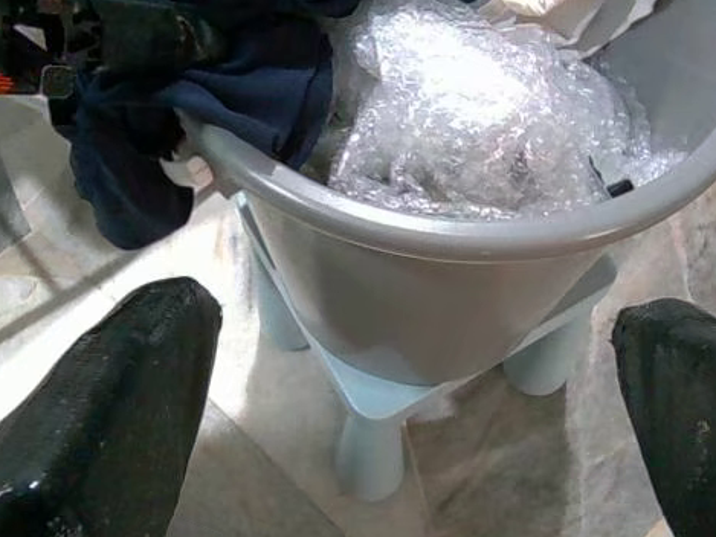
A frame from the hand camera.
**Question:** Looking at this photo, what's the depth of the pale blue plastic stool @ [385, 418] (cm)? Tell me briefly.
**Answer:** Somewhere near 52.1 cm.

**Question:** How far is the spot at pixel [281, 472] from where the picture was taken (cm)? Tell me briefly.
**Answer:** The depth is 75.2 cm.

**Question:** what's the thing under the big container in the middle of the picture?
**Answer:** a pale blue plastic stool

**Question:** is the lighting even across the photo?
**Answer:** no, there's bright glare on the plastic wrap and on parts of the floor at the left, with darker shadows elsewhere.

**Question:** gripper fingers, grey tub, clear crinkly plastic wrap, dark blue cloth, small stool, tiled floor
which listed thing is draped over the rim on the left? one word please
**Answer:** cloth

